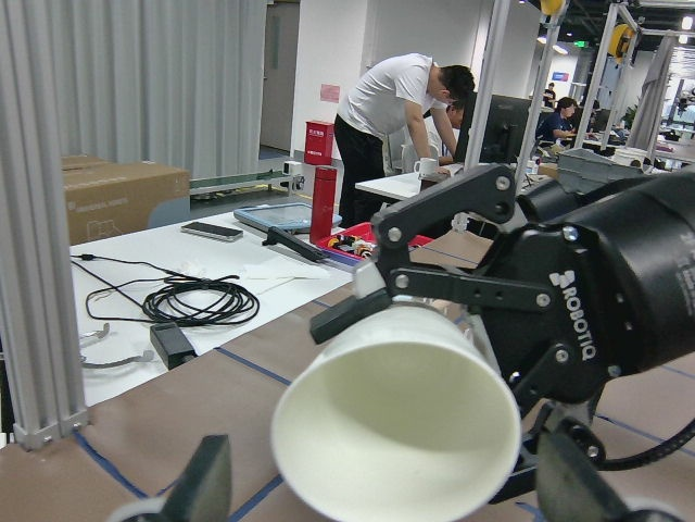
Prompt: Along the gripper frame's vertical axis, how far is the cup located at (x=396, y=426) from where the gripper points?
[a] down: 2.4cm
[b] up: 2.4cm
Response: [a]

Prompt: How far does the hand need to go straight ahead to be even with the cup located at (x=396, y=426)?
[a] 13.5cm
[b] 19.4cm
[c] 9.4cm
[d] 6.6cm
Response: [d]

